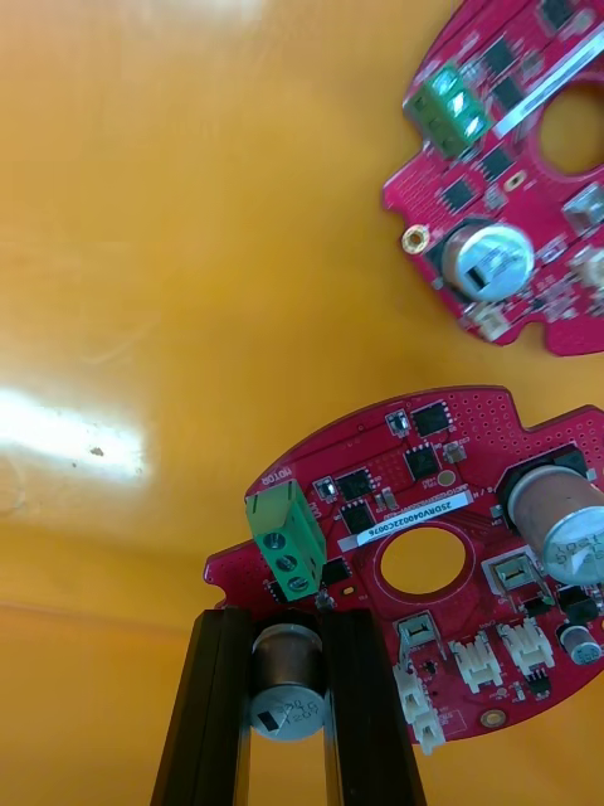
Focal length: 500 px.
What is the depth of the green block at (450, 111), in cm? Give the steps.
Real span ~ 1.5 cm
Edge pixels: (425, 82), (475, 141)
Span in the image = sqrt((475 - 425)**2 + (141 - 82)**2) = 77 px
Distance = focal length * real span / span in the image = 500 * 1.5 / 77 = 9.7 cm
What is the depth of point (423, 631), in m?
0.11
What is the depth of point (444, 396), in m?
0.10
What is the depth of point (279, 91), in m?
0.11
